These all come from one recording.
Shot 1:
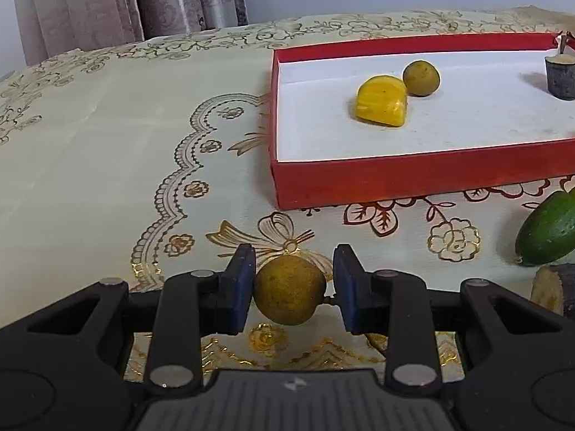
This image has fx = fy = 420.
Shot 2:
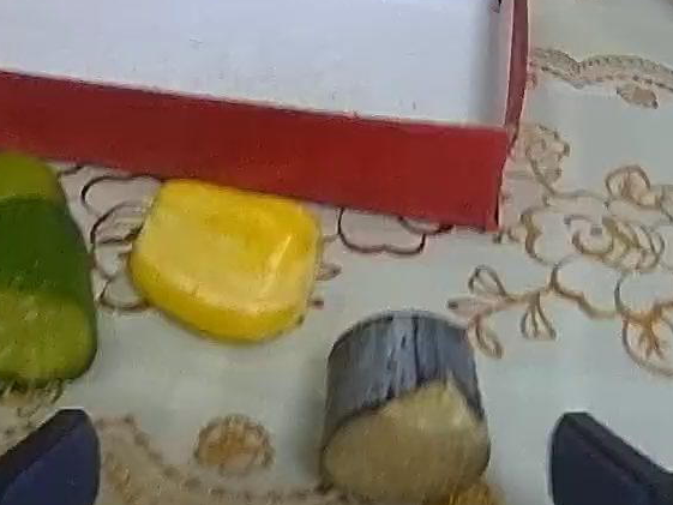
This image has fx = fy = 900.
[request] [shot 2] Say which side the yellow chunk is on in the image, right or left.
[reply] Left.
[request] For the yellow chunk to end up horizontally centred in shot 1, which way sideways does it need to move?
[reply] Left.
